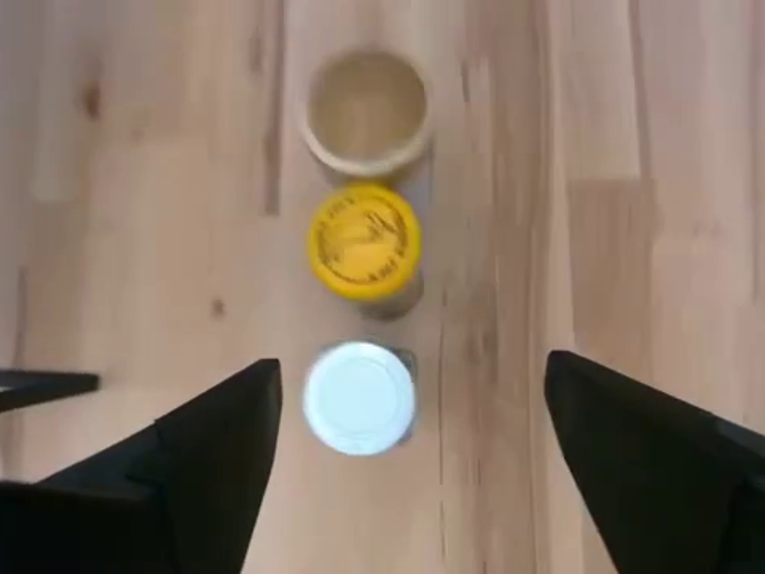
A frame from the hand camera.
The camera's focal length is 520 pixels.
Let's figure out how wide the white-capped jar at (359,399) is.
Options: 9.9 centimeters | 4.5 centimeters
4.5 centimeters
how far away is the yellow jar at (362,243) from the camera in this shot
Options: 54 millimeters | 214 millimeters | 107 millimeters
214 millimeters
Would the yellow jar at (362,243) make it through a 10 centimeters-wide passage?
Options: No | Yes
Yes
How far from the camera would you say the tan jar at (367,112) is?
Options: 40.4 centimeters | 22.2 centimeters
22.2 centimeters
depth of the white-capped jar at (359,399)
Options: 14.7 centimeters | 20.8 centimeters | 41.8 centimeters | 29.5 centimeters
20.8 centimeters
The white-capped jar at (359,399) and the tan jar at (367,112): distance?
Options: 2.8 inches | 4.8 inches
4.8 inches
